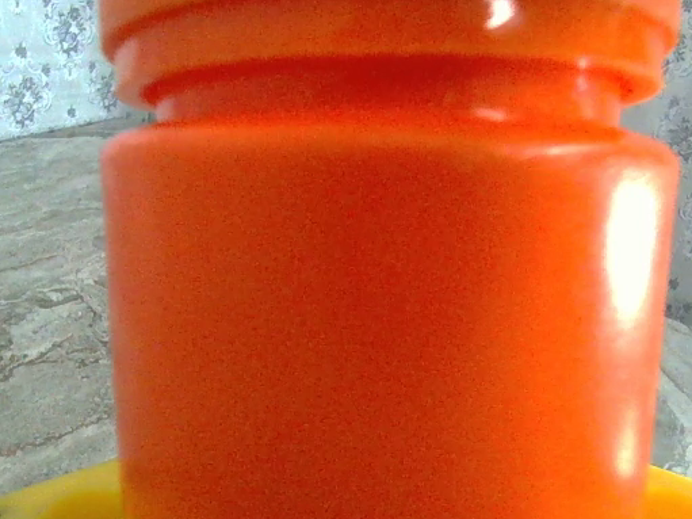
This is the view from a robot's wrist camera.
| the surface at <72, 254> distance from viewpoint | 0.381 m |
| the surface at <15, 416> distance from viewpoint | 0.254 m |
| the surface at <38, 518> distance from viewpoint | 0.062 m |
